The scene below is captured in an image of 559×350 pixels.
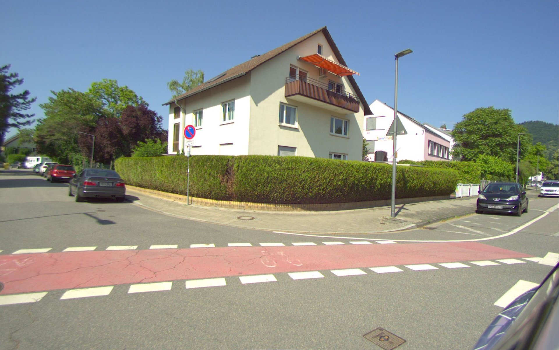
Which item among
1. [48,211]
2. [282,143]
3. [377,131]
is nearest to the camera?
[48,211]

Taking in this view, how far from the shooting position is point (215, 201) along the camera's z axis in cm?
1096

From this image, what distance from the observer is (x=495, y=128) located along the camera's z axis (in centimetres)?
3817

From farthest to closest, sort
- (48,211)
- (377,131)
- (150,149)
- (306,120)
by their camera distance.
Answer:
(377,131)
(150,149)
(306,120)
(48,211)

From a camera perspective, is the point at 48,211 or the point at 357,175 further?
the point at 357,175

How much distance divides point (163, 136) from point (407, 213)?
34195 mm

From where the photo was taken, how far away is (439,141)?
37.2 meters

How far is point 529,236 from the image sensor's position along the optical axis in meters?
7.88

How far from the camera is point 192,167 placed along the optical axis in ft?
36.9

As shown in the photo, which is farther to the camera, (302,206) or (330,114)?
(330,114)

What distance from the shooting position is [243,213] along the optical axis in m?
9.81

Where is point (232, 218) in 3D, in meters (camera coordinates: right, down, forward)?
(-1.35, 1.39, 8.95)

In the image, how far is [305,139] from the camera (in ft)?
67.7

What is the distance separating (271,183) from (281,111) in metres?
10.5

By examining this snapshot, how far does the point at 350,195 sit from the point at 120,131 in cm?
3401

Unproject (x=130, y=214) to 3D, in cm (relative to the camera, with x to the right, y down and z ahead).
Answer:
(-447, 127, 891)

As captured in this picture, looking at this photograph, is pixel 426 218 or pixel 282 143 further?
pixel 282 143

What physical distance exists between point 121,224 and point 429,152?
3476 centimetres

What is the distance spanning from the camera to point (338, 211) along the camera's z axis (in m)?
11.1

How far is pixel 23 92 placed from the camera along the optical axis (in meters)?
37.3

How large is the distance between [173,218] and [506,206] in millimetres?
13570

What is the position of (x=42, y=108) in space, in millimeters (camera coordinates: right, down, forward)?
(-29209, -7618, 36178)

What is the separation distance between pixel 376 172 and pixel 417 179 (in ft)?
14.4
